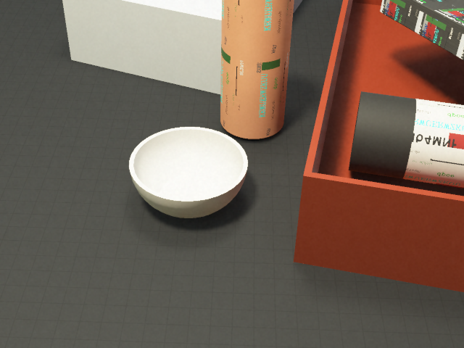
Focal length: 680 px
- Of the two, point <64, 267> and the bowl at pixel <188, 170>, which is closest to the camera?
- point <64, 267>
- Distance of point <393, 50> from the lens?
- 0.671 m
- i need the depth for point <168, 54>
- 0.602 m
- What depth would a depth sensor at the camera report for point <392, 264>?
- 0.437 m
- What's nearer the camera in this picture, point <213, 88> or point <457, 41>?
- point <457, 41>
- i need the depth for point <247, 97>
- 0.526 m
